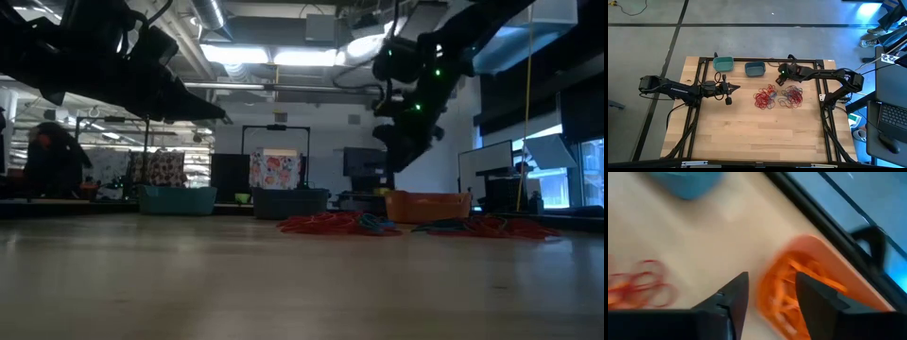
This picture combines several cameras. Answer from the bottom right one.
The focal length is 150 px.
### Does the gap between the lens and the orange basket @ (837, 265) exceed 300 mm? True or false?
false

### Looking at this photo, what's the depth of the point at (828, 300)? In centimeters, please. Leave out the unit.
6.7

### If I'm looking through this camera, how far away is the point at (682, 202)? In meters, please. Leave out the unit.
0.203

